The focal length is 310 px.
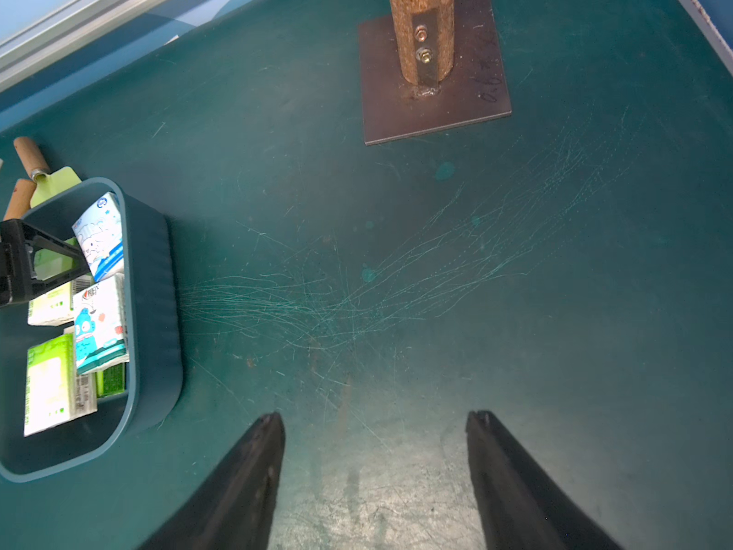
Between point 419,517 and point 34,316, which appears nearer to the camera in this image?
point 419,517

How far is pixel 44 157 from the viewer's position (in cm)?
43.2

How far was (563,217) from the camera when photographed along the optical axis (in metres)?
0.261

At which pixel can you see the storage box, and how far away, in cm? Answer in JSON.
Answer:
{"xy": [156, 305], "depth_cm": 30.6}

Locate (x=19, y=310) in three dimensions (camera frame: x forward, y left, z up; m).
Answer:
(0.325, 0.363, -0.034)

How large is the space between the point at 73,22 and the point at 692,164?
678 millimetres

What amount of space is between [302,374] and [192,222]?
210 millimetres

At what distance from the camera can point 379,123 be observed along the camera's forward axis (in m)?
0.318

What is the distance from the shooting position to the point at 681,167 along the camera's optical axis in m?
0.246

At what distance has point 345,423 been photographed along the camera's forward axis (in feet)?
0.900

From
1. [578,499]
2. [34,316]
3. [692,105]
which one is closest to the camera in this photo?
[578,499]

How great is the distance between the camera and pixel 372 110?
12.69 inches

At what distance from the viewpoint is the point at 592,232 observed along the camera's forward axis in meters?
0.254

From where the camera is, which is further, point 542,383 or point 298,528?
point 298,528

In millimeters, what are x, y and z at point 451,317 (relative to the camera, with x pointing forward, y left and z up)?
(269, -74, -34)

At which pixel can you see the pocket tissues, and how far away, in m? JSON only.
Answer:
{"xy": [102, 325], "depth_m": 0.289}

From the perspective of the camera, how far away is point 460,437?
252 millimetres

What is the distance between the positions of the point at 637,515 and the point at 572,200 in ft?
0.716

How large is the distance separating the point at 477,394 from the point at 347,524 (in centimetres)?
14.5
